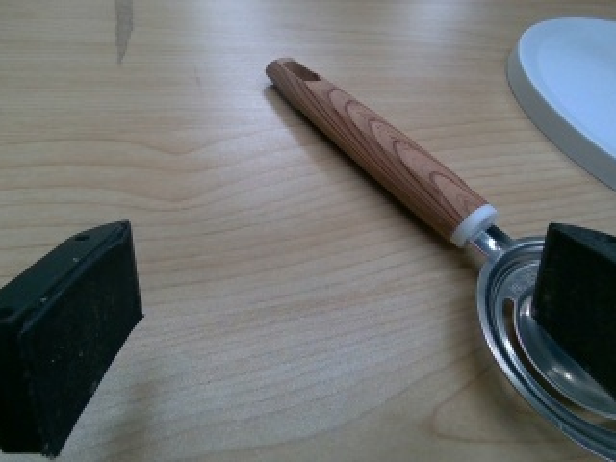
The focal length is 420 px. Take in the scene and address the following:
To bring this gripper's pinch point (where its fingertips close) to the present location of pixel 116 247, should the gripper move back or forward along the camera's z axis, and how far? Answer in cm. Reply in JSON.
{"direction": "back", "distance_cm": 3.5}

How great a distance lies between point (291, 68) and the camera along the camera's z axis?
0.192m

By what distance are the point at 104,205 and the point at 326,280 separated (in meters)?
0.079

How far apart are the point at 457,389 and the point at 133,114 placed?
0.518 ft

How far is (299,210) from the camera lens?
15.4cm

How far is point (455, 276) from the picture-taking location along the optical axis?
0.147 m

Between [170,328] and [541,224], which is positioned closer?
[170,328]

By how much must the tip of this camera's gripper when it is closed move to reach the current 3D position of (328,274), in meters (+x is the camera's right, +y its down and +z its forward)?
(0.001, 0.012, 0.026)

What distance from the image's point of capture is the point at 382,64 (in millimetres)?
235

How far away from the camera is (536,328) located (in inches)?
4.95

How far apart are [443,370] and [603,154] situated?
141 millimetres

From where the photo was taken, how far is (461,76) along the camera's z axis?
241 millimetres

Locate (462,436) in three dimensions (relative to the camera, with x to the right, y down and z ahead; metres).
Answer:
(0.041, 0.055, 0.112)

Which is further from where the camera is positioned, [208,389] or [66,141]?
[66,141]

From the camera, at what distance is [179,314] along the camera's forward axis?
0.394 ft

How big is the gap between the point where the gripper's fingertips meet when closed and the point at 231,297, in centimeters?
3.7

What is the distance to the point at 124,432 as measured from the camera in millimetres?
99

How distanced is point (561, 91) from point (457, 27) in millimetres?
90

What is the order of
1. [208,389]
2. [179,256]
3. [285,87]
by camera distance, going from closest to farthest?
[208,389], [179,256], [285,87]

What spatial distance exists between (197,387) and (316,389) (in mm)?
32

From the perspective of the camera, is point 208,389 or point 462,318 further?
point 462,318

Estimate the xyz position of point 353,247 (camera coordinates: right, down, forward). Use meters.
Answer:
(0.016, 0.006, 0.147)

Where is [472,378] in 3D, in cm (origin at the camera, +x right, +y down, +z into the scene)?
(4.8, 4.3, 12.3)

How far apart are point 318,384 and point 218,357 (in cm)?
2.8

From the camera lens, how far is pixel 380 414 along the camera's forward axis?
0.368 feet

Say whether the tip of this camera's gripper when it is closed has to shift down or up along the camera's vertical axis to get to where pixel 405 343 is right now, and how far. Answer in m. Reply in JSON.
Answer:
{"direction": "down", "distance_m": 0.032}

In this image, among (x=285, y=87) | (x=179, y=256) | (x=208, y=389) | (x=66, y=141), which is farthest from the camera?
(x=285, y=87)
